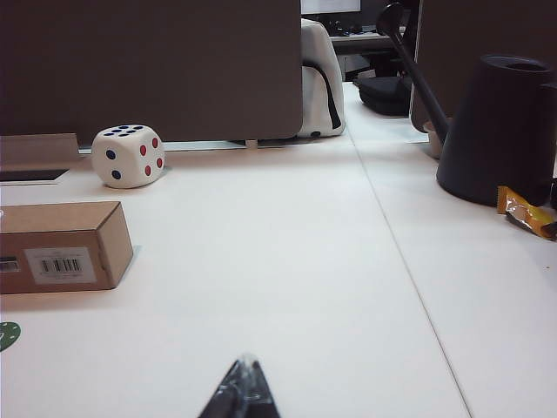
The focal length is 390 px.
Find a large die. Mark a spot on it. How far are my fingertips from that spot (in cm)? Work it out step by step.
Where the fingertips would meet: at (246, 362), depth ≈ 9.6 cm
Large die: at (126, 151), depth ≈ 59.0 cm
Ahead = object depth - fingertip depth = 59.0 - 9.6 = 49.4 cm
Right of the fingertips ≈ -22.4 cm
Down from the fingertips ≈ -12.0 cm
Straight-line distance = √(ahead² + right² + down²) = √(49.4² + (-22.4)² + (-12.0)²) = 55.6 cm
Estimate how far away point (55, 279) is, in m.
0.39
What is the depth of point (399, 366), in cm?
29.5
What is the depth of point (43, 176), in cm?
69.0
